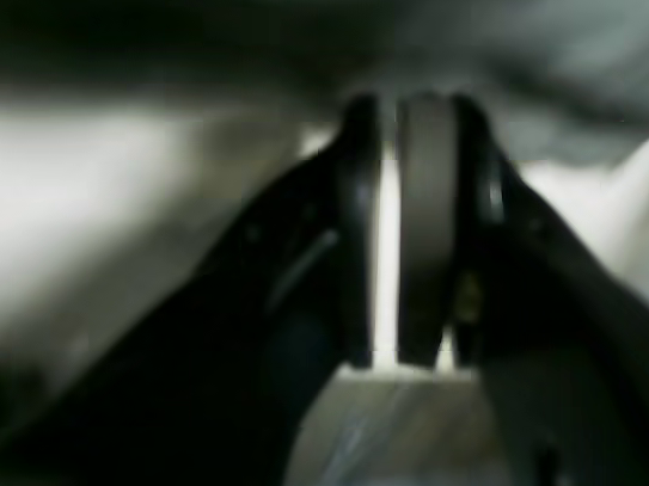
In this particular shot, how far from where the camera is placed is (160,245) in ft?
0.428

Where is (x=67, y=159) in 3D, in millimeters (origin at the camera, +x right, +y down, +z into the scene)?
(-41, -14, 111)

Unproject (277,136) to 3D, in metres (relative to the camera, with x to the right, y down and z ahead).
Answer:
(-0.008, -0.020, 0.124)

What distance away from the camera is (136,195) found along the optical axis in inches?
4.79

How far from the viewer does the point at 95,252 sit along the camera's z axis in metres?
0.125

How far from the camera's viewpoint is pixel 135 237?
127 mm

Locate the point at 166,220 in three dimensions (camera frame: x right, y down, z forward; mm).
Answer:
(-29, -5, 127)

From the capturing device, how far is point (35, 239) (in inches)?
4.67

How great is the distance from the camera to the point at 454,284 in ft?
0.325

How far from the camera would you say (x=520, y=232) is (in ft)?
0.276

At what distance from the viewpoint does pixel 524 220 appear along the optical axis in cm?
8.7

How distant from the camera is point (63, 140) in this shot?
109 millimetres
